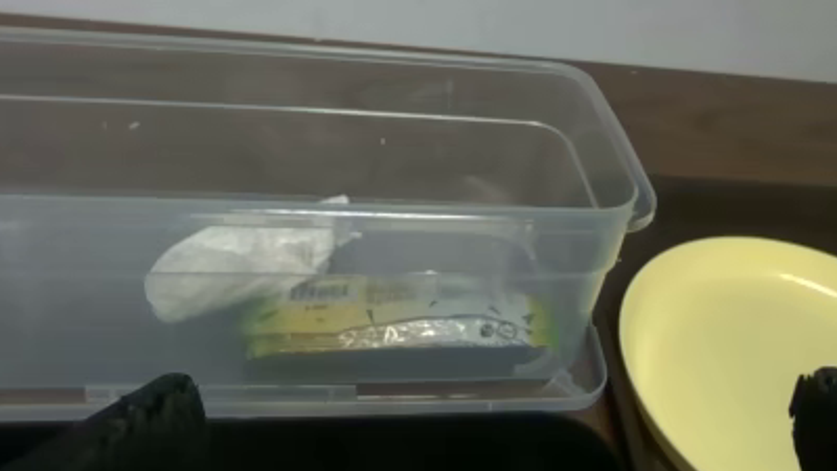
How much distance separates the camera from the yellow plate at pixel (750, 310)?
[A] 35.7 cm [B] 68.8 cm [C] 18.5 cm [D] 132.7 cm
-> [A] 35.7 cm
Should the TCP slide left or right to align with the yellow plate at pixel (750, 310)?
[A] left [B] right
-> [B] right
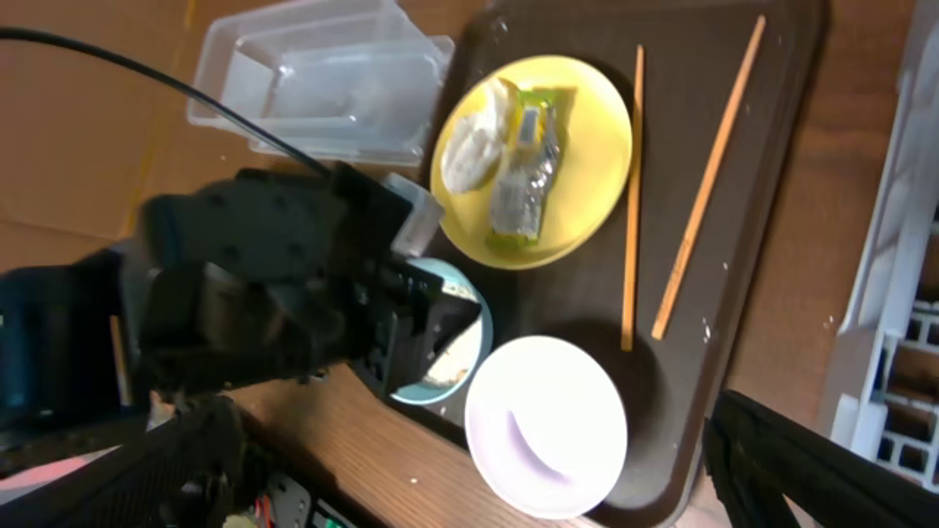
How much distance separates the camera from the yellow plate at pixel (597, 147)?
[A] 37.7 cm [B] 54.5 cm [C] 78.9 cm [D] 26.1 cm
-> [A] 37.7 cm
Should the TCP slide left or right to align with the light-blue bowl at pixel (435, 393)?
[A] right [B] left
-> [B] left
